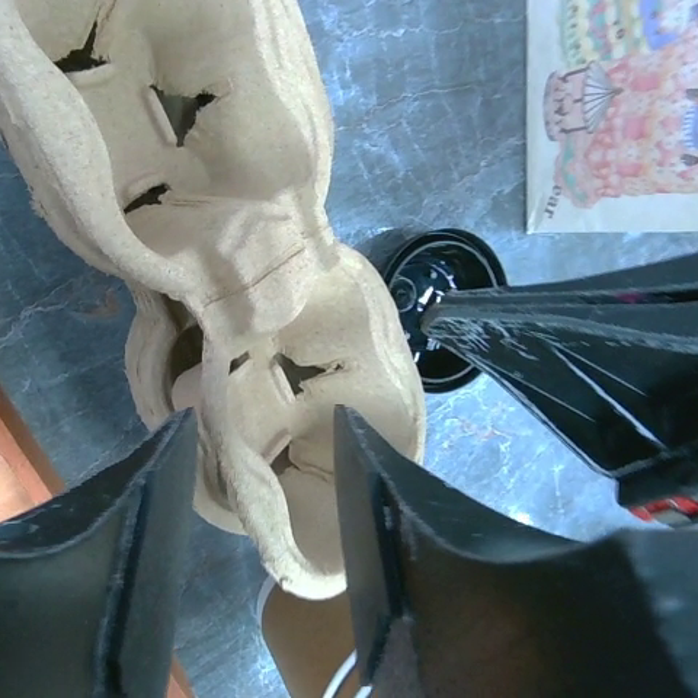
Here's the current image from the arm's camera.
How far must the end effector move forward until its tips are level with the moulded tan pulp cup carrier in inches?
1.9 inches.
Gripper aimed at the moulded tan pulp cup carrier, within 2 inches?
Yep.
